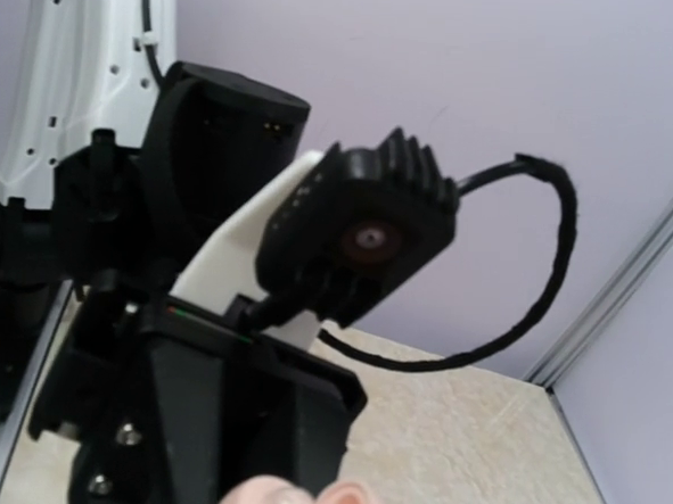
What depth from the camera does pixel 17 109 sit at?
38.1cm

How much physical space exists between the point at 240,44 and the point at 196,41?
0.048 metres

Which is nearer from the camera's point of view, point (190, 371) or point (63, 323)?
point (190, 371)

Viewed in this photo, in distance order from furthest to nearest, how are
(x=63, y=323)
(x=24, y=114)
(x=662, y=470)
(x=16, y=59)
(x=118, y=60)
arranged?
(x=662, y=470), (x=16, y=59), (x=63, y=323), (x=24, y=114), (x=118, y=60)

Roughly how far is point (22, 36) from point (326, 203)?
1.931 ft

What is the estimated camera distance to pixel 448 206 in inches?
5.37

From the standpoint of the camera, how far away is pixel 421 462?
2.035ft

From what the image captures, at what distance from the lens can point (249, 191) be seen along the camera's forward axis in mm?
223

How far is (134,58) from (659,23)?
2.101 feet

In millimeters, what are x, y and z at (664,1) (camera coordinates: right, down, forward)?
(401, -305, 622)

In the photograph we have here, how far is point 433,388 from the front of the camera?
74.6 centimetres

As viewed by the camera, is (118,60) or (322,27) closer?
(118,60)

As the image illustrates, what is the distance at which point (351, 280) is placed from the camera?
15.0 centimetres

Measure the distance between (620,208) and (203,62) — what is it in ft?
1.963

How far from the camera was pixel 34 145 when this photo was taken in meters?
0.382

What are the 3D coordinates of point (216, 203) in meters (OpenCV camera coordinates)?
(-0.046, -0.019, 0.221)

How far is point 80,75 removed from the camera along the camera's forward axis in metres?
0.293

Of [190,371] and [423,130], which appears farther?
[423,130]

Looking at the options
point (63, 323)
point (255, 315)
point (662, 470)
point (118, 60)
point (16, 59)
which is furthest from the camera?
point (662, 470)

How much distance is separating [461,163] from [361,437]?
0.352 meters

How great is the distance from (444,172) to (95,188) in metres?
0.519

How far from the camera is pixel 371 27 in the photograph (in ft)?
1.995

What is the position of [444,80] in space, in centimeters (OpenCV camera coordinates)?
(12.5, -19.9, 65.1)
